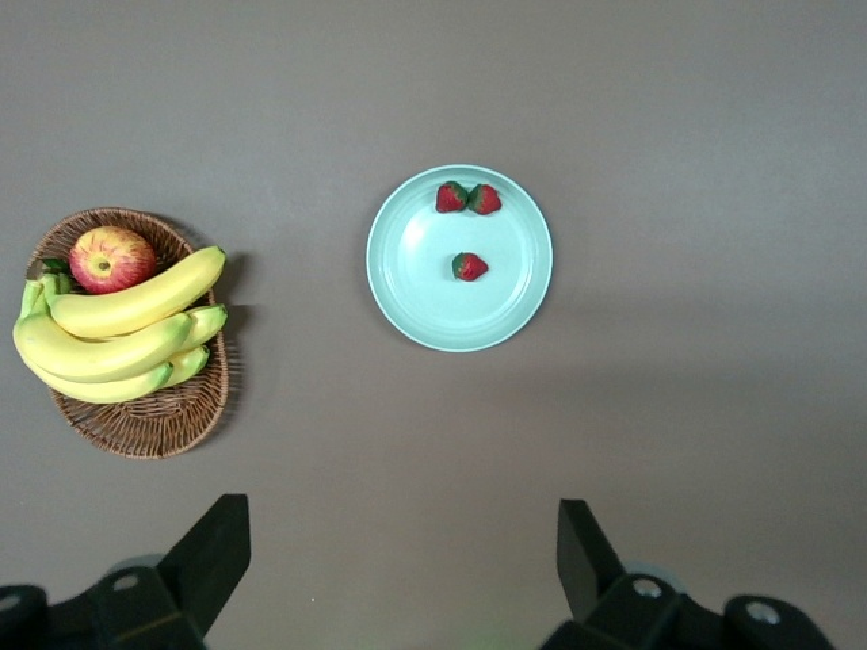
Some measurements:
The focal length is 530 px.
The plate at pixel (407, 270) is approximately 7.9 inches in width.
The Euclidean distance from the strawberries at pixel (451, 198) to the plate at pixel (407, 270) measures 3.7 inches.
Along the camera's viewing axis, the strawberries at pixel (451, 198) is 21.3 inches out.
